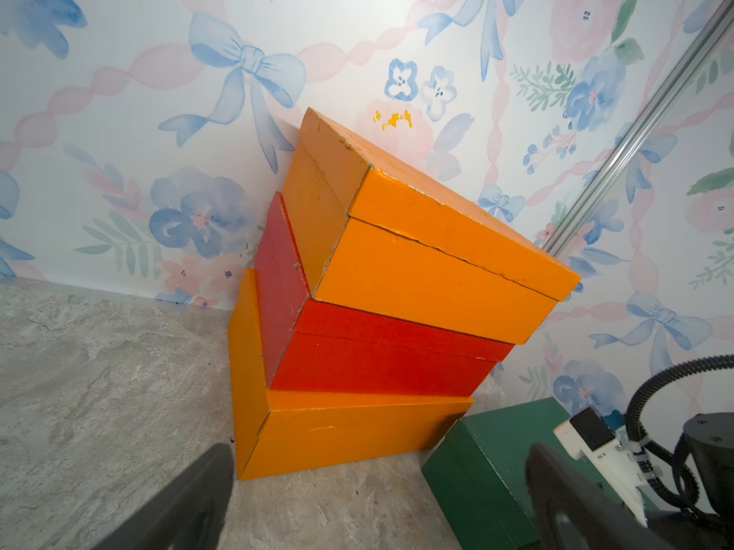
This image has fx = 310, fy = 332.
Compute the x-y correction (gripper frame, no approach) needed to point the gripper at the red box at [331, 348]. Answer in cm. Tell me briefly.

Go 5.2 centimetres to the left and 11.3 centimetres down.

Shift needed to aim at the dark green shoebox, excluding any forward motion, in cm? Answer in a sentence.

Before approaching the dark green shoebox, the arm must first move 12.3 centimetres to the right and 30.2 centimetres down.

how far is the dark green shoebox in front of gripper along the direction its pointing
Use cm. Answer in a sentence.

The forward offset of the dark green shoebox from the gripper's fingertips along the approach axis is 19.7 centimetres.

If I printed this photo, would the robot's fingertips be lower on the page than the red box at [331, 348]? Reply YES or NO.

YES.

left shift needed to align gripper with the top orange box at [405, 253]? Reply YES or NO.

NO.

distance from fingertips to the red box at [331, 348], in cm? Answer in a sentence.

The distance from the fingertips to the red box at [331, 348] is 22.7 centimetres.

